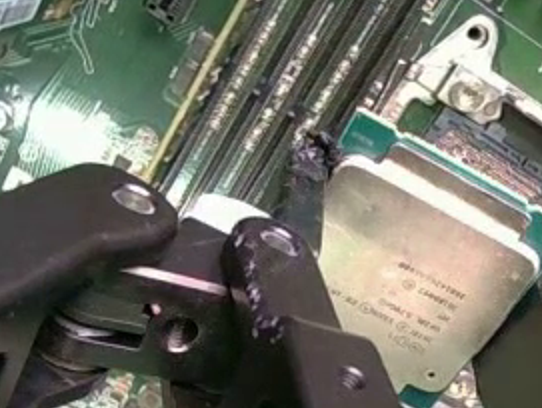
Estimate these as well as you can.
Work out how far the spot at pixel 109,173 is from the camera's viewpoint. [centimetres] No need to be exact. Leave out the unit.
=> 11
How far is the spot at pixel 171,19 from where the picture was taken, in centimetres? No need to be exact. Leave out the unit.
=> 19
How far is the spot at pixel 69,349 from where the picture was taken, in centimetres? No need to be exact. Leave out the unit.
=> 11
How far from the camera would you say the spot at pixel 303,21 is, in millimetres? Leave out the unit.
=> 200
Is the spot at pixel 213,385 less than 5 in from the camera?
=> yes
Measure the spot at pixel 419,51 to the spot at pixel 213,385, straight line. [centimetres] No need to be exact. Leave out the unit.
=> 12
